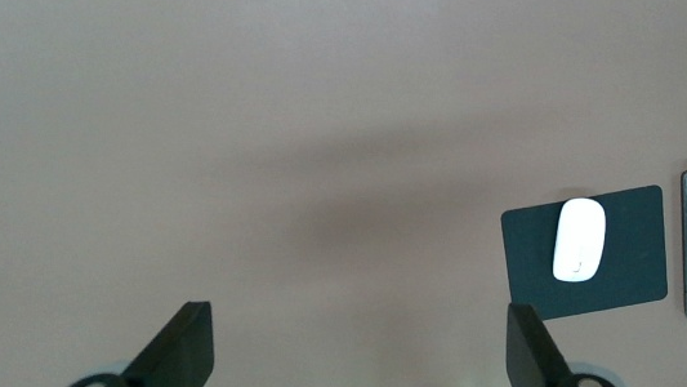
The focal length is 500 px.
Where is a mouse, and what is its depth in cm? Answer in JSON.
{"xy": [579, 239], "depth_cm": 62.6}
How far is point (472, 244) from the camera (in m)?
0.639
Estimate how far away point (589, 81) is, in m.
0.597
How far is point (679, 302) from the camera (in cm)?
66.5
